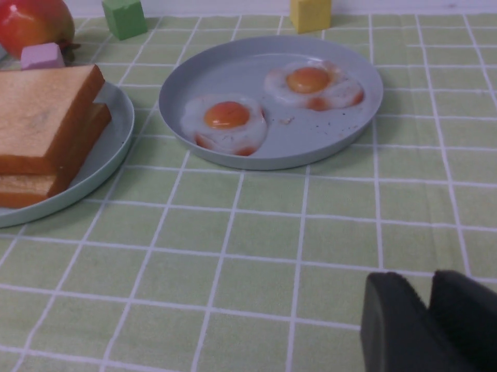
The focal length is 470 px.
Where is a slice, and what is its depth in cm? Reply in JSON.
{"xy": [8, 191], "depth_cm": 33.1}
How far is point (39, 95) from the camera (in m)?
0.37
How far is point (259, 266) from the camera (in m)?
0.29
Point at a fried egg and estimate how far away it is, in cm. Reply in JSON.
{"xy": [222, 122], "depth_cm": 38.4}
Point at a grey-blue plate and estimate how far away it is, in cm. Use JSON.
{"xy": [229, 67], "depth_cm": 45.7}
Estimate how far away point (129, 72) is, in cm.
47.9
